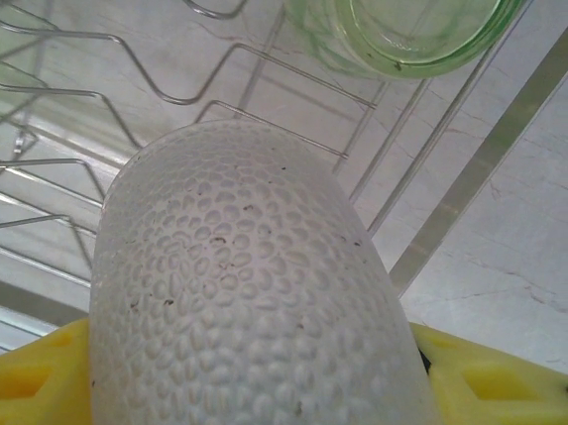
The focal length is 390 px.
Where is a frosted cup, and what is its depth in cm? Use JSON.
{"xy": [247, 316], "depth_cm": 5.7}
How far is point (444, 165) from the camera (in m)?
0.236
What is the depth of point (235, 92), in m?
0.228
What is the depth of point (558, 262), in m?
0.256
